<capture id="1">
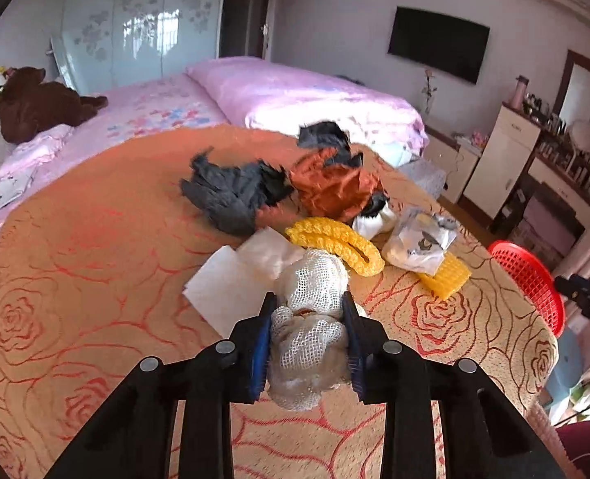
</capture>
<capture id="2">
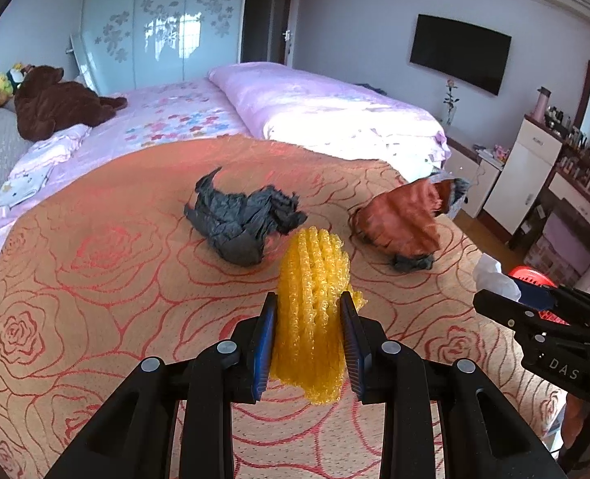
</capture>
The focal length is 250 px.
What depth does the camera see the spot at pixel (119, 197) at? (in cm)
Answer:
25.1 cm
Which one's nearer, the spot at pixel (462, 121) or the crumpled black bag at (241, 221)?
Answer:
the crumpled black bag at (241, 221)
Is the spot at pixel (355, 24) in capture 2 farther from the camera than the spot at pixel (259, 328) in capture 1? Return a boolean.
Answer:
true
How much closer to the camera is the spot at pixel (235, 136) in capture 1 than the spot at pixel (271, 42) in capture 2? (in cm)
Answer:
247.6 cm
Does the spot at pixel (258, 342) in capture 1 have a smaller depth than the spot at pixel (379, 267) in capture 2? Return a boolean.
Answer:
true
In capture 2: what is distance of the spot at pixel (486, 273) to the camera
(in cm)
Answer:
15.1 cm
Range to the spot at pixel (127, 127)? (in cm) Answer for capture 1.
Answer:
74.8 cm
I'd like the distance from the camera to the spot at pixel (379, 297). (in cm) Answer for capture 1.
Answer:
18.2 cm
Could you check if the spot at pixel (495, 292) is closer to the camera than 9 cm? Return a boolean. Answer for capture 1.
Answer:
false
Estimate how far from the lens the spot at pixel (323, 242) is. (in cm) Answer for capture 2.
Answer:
12.5 cm
